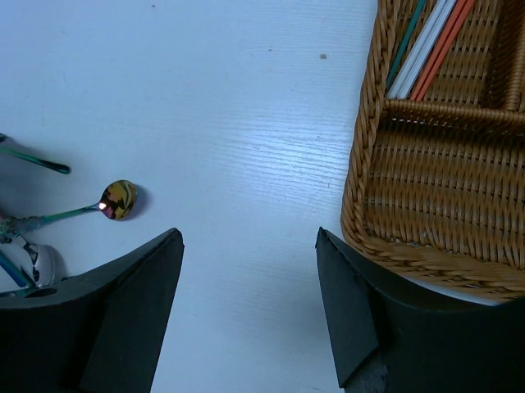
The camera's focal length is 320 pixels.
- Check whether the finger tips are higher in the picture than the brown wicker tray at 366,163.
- No.
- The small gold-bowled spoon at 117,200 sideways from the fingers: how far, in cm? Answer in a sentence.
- The left-right offset of the small gold-bowled spoon at 117,200 with respect to the end effector is 14.6 centimetres to the left.
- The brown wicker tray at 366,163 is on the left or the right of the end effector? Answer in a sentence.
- Horizontally, the brown wicker tray at 366,163 is offset from the gripper to the right.
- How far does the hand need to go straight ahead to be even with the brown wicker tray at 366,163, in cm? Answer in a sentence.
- For the fingertips to be even with the brown wicker tray at 366,163, the arm must advance 10.2 centimetres.
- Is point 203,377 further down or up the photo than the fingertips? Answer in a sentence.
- In the photo, point 203,377 appears further down.
